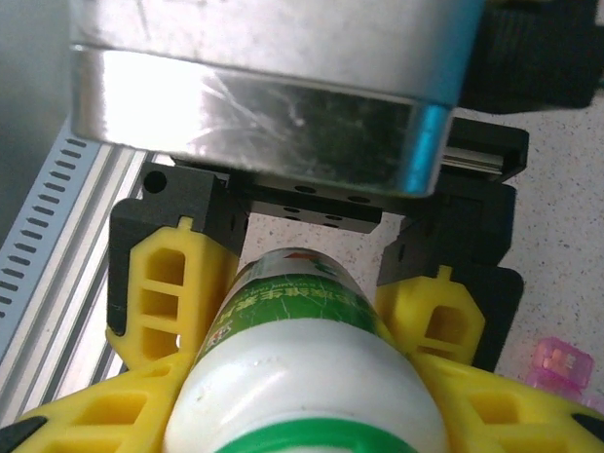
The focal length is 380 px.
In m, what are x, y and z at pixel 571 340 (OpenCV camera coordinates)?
(0.234, 0.099, 0.327)

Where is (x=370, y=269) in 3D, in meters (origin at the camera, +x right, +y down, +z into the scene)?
(0.059, 0.037, 0.327)

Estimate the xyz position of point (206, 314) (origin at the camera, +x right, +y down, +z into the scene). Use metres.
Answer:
(-0.026, 0.024, 0.103)

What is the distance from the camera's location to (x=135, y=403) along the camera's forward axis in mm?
70

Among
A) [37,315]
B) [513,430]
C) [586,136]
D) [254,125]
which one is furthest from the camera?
[586,136]

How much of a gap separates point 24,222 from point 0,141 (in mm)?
87

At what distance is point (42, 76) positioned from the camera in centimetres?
35.6

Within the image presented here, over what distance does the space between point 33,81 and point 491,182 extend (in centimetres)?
41.7

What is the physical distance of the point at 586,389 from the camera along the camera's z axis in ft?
1.04

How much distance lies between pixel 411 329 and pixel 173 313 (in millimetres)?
63

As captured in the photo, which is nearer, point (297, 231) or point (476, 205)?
point (476, 205)

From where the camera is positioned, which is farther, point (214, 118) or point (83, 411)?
point (83, 411)

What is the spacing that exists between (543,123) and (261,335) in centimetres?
41.2

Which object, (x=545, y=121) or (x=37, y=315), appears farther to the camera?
(x=545, y=121)

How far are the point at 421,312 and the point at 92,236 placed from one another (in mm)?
303

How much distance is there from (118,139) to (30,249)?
0.34 m

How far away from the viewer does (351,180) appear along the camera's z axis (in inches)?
1.51

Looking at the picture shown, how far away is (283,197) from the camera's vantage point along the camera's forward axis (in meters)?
0.12

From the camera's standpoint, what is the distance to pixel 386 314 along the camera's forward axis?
109 mm

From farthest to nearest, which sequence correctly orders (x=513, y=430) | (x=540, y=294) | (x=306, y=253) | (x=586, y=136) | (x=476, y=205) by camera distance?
(x=586, y=136) > (x=540, y=294) > (x=306, y=253) > (x=476, y=205) > (x=513, y=430)

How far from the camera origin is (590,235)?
0.35 m

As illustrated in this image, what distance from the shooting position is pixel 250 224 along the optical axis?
0.33 m

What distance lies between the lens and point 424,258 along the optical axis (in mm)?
93
